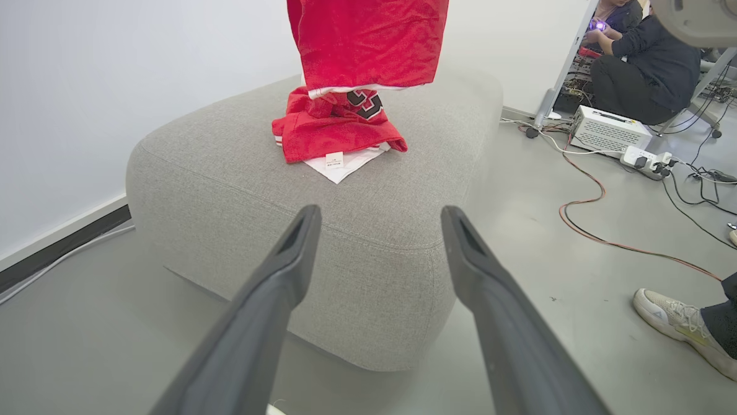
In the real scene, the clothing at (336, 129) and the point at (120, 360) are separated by five hundred thirty-three millimetres, point to point.
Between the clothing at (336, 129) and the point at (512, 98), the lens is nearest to the clothing at (336, 129).
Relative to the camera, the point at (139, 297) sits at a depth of five hundred ninety-three millimetres.
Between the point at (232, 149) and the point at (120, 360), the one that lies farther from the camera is the point at (120, 360).
